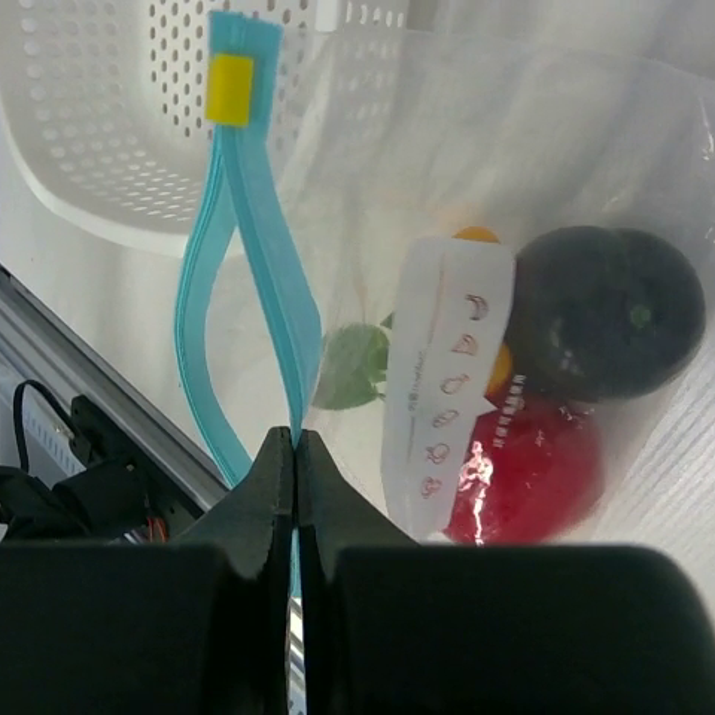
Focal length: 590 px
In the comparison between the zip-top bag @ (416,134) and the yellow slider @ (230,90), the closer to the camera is the yellow slider.
